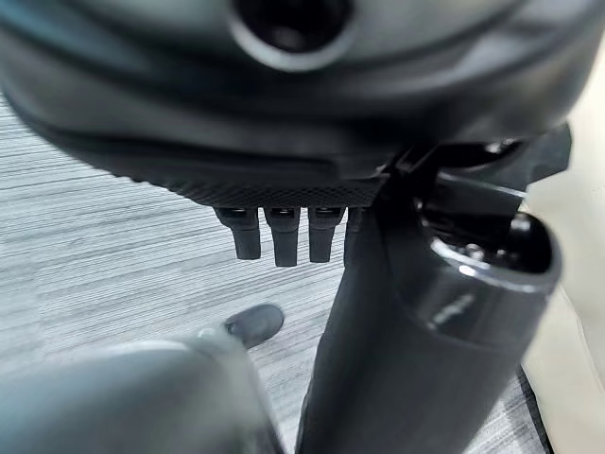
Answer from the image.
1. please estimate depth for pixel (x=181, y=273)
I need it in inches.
Maybe 21.9 inches.
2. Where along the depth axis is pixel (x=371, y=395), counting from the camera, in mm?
Its depth is about 71 millimeters.
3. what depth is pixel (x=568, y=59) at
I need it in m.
0.048 meters from the camera.
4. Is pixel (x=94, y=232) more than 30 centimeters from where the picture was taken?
yep
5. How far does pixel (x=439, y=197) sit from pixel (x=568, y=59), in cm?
Just about 3.1 centimeters.
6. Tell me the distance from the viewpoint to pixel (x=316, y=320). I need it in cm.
Close to 59.4 centimeters.
